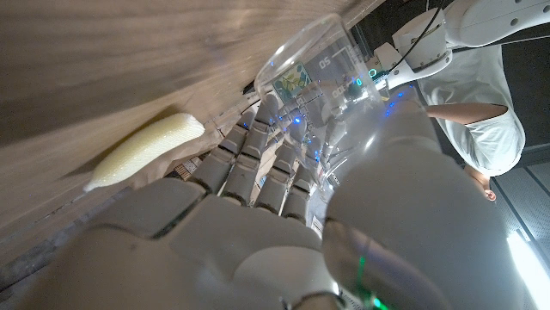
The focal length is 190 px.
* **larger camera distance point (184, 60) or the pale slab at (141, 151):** the pale slab at (141, 151)
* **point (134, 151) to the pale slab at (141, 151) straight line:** 0.5 cm
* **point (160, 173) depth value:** 55.3 cm
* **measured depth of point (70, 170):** 15.1 cm
